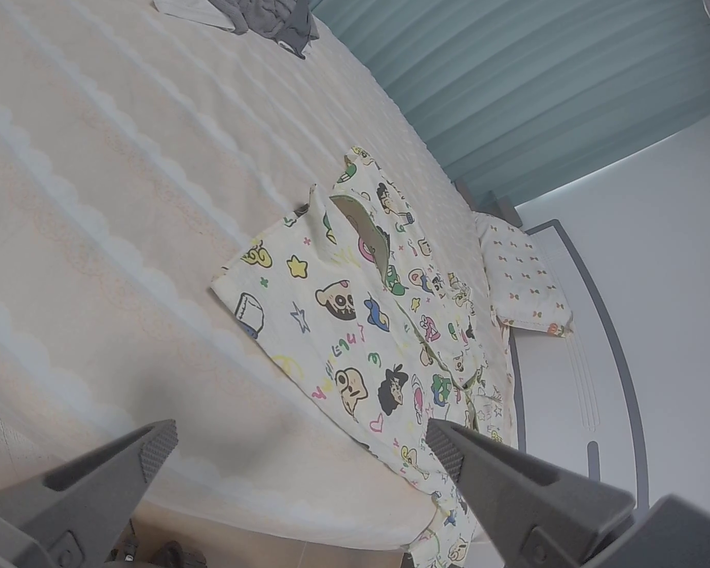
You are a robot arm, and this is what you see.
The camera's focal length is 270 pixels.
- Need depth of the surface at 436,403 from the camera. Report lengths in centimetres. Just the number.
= 36.6
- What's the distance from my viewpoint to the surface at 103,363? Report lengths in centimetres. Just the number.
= 9.4
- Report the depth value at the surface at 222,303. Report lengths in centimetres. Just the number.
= 16.4
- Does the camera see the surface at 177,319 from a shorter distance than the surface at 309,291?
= Yes
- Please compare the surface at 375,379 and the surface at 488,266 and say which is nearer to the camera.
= surface at 375,379
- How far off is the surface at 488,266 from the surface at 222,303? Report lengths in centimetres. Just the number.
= 116.5
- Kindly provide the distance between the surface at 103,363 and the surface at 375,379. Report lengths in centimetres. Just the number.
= 23.6
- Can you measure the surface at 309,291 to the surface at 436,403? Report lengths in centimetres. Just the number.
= 26.7
